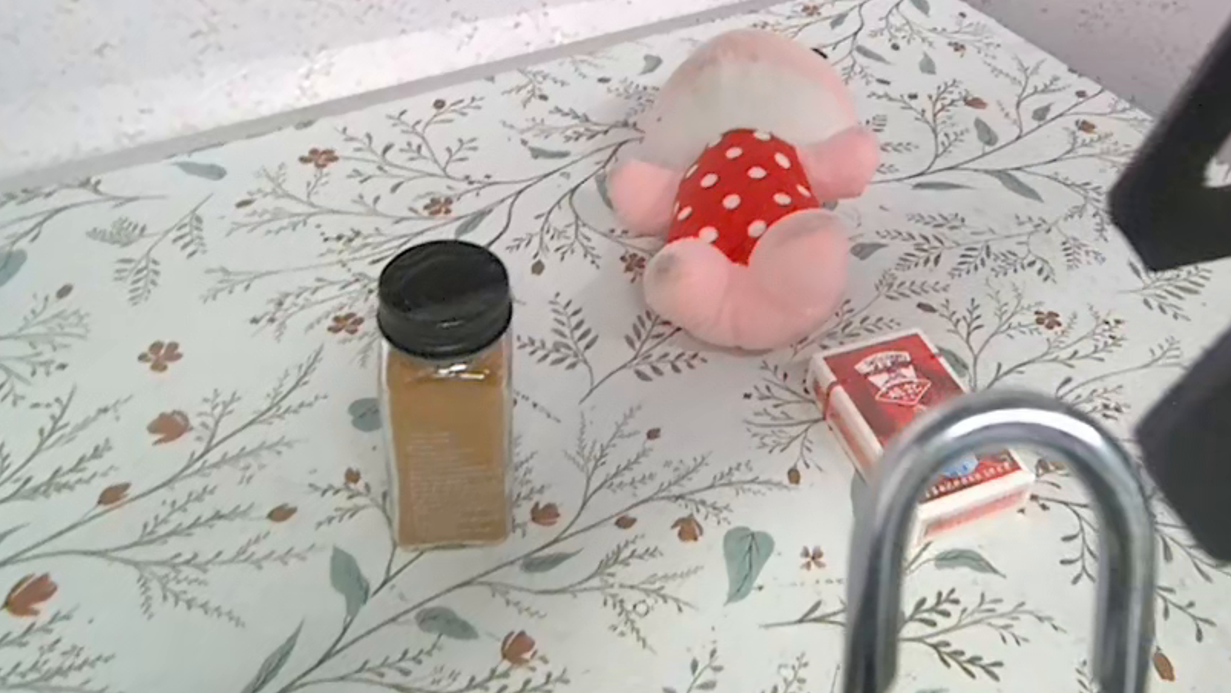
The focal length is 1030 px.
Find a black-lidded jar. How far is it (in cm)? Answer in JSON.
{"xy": [440, 295], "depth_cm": 33.3}
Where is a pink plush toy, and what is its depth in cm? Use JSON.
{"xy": [756, 147], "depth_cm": 49.7}
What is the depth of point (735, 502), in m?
0.418
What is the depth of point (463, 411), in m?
0.342
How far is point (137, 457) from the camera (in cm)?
39.9
